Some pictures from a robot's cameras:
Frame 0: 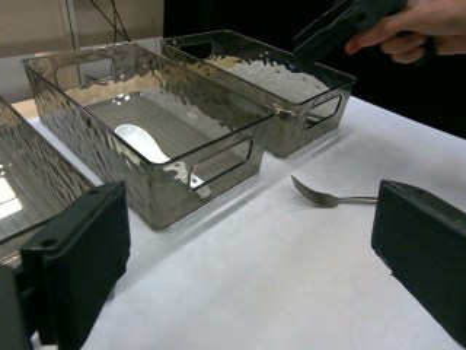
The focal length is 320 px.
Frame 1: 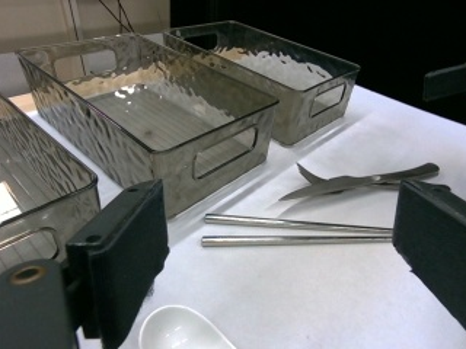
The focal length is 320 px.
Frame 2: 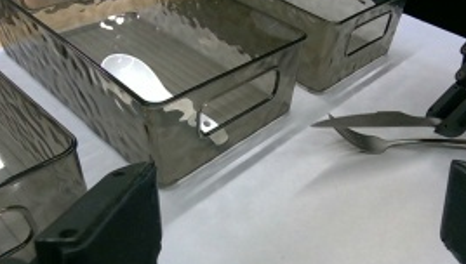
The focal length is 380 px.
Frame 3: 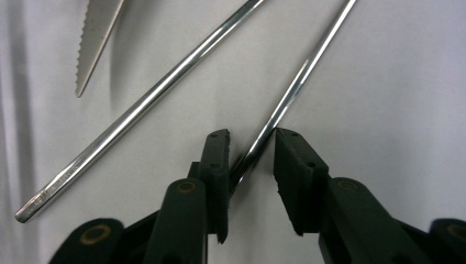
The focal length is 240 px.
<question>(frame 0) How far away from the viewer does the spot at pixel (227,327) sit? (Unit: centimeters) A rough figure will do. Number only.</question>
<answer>22</answer>
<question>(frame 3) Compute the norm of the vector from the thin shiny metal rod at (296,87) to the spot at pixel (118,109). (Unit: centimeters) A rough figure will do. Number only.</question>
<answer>8</answer>
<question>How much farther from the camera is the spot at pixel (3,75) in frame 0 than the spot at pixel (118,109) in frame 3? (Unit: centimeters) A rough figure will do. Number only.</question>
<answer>102</answer>
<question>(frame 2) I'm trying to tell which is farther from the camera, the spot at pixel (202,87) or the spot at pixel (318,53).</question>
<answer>spot at pixel (318,53)</answer>
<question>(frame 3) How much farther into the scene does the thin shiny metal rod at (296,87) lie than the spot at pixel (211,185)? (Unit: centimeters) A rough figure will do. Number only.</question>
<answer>4</answer>
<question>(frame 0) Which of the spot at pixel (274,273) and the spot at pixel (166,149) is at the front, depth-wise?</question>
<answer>spot at pixel (274,273)</answer>
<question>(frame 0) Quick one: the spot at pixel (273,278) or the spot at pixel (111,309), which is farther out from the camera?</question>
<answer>spot at pixel (273,278)</answer>
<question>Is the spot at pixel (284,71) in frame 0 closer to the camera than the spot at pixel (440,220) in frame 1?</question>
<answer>No</answer>
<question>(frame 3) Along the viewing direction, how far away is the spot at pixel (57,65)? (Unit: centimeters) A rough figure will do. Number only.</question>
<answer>11</answer>
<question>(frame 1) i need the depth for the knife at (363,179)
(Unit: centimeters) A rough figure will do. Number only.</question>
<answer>34</answer>
